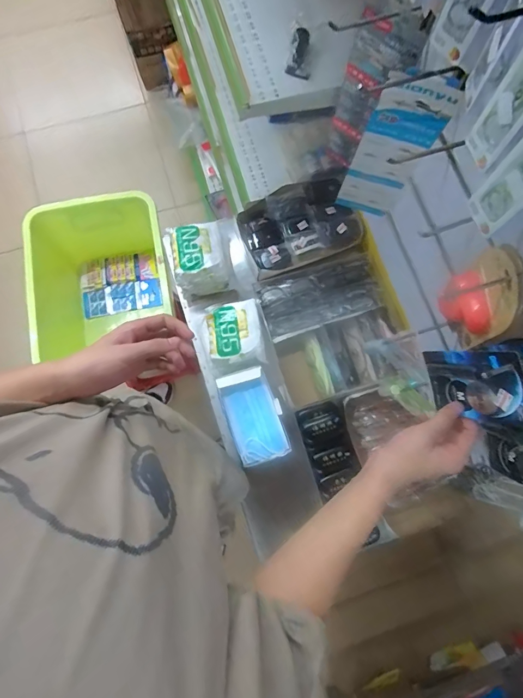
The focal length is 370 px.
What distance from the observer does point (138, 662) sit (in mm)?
209

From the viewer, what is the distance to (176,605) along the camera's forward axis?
268 millimetres

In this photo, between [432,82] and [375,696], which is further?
[375,696]

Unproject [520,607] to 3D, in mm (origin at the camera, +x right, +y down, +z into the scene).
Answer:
(889, 889, 1265)

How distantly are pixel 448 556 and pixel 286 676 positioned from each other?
124.6 cm

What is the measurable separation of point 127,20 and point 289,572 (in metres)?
1.967

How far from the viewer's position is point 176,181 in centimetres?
189.9

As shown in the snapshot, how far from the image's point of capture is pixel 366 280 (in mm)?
810

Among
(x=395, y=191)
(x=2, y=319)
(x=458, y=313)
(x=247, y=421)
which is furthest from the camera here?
(x=2, y=319)

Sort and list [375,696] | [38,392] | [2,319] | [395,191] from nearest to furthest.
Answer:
[38,392] → [395,191] → [375,696] → [2,319]

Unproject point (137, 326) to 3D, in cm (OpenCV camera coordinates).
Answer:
(-15.3, -2.7, 45.1)

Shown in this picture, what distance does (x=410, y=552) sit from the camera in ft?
4.508

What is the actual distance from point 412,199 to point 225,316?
1.345 feet

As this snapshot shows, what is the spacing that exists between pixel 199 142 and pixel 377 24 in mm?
1307

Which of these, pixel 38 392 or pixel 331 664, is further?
pixel 331 664

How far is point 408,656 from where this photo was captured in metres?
1.277

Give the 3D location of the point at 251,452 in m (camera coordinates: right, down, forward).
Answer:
(-0.020, 0.205, 0.727)

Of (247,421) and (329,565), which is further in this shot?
(247,421)

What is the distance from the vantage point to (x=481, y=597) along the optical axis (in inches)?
50.21

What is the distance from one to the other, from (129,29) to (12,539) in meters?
1.915

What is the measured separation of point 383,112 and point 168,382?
1.193m

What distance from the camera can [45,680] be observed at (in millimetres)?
178

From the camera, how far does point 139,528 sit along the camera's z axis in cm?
28.6
